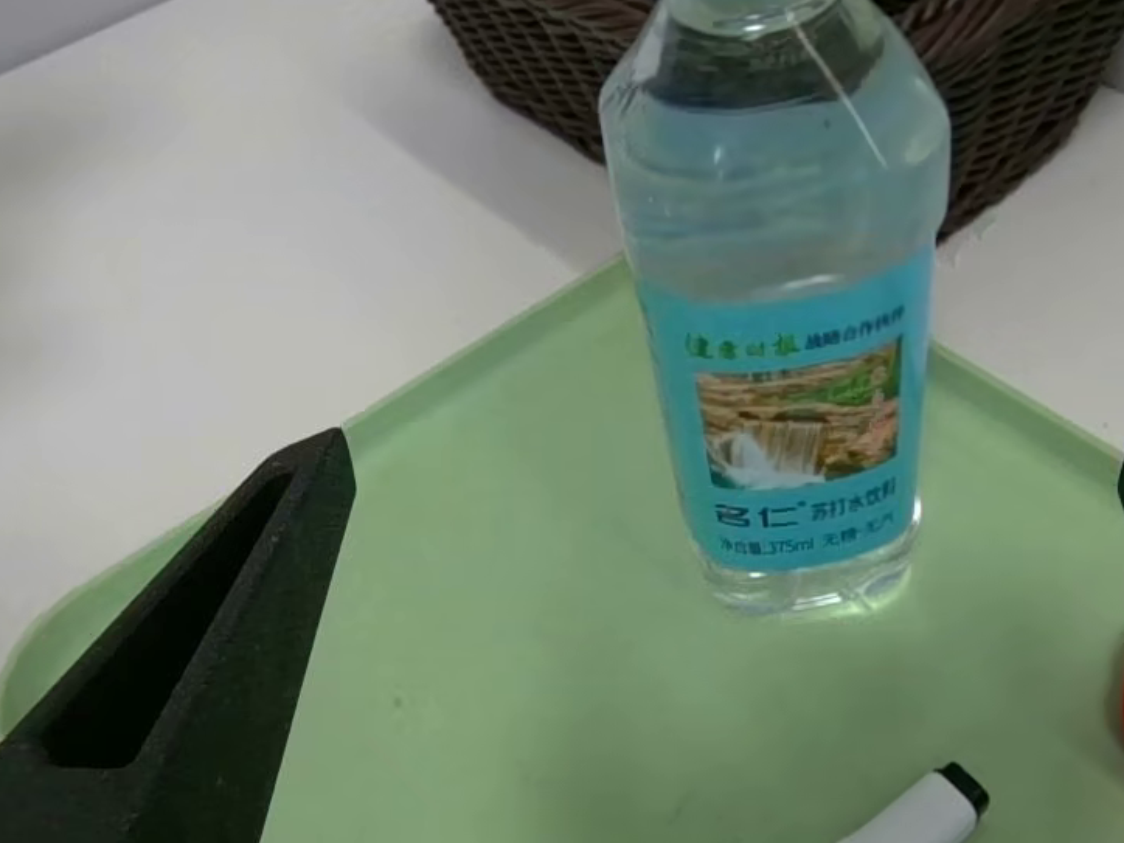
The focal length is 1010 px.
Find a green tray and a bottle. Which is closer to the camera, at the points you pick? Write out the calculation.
Green tray: at (586, 752), depth: about 24.6 cm
Bottle: at (772, 112), depth: about 15.8 cm
Comparison: 15.8 < 24.6
Closer: bottle
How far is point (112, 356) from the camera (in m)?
0.38
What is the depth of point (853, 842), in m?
0.21
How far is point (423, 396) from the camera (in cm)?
33.1
